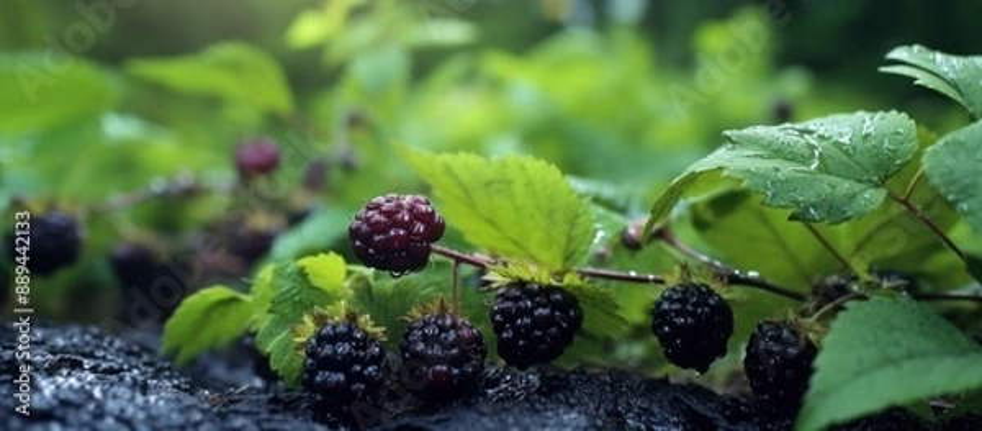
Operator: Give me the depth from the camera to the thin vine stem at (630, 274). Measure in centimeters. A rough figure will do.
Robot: 33 cm
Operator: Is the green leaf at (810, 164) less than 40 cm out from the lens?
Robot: yes
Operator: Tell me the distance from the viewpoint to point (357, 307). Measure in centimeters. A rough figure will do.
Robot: 32 cm
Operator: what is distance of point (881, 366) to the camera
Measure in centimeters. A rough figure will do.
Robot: 27 cm
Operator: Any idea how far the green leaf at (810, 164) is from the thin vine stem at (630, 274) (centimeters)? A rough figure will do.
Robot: 5 cm
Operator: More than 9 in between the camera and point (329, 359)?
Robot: yes
